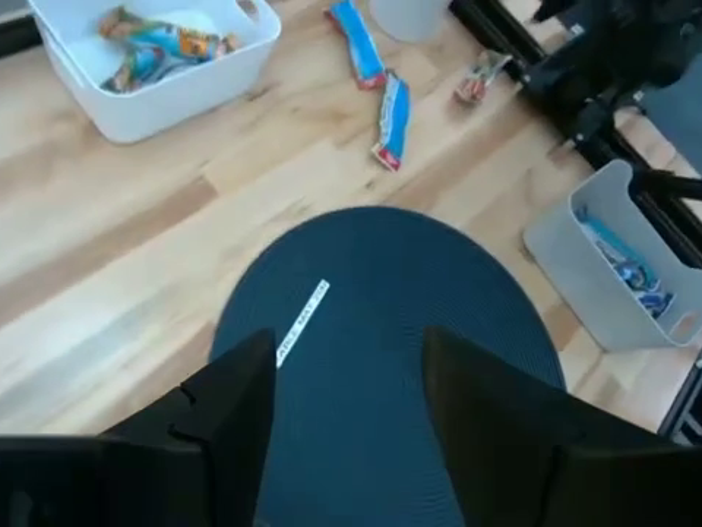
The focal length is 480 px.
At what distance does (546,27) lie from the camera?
2.558 feet

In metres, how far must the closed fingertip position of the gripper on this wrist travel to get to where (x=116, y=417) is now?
0.32

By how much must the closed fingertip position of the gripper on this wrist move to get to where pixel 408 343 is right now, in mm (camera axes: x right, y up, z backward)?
(56, -60, -371)

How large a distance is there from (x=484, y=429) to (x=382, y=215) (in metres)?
0.45

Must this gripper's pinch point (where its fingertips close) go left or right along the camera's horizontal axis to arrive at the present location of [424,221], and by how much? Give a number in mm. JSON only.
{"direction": "right", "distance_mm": 81}

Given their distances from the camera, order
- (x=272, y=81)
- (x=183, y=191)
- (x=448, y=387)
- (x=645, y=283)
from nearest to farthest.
(x=448, y=387) → (x=183, y=191) → (x=272, y=81) → (x=645, y=283)

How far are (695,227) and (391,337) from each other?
20.23 inches

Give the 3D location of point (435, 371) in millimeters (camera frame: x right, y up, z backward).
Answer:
(17, -22, -98)

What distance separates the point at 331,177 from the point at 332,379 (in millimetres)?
217

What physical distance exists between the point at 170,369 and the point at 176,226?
0.13m

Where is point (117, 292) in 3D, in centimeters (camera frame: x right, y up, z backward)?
(-20.0, -2.4, -38.9)

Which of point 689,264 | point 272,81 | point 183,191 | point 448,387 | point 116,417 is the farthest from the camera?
point 689,264

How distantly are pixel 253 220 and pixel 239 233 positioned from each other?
0.85 inches

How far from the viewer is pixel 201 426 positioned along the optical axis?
0.199ft

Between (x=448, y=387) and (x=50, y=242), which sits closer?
(x=448, y=387)

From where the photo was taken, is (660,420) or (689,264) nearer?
(660,420)

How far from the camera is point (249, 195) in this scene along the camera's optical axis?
0.47 meters

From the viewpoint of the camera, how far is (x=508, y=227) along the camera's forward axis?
59.5cm

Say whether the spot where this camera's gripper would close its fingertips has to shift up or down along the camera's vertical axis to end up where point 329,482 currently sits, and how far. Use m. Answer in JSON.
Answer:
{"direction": "down", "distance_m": 0.167}

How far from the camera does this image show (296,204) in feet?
1.60

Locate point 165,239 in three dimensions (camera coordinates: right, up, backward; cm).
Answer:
(-17.0, 2.2, -42.1)

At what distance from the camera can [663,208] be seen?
0.71 m

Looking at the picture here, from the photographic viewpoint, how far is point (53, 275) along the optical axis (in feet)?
1.22

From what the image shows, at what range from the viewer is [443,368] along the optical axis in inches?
3.64

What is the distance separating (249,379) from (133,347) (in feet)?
1.14

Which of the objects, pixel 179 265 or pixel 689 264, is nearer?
pixel 179 265

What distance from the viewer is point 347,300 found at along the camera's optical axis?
0.47 meters
